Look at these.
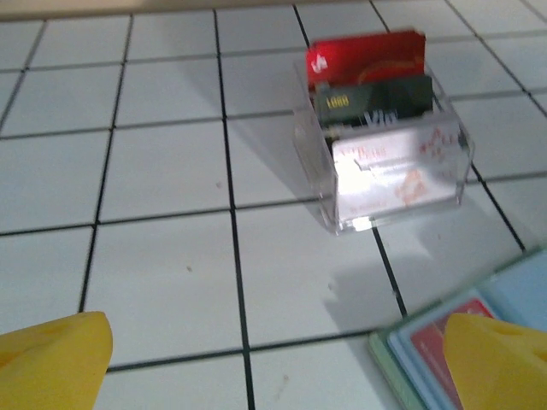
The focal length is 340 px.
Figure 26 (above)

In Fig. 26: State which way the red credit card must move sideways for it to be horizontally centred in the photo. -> left
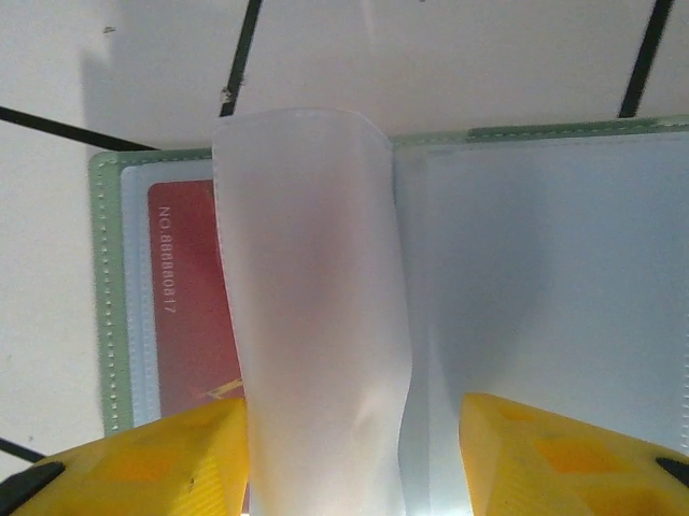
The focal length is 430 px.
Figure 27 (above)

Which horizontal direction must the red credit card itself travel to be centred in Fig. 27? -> right
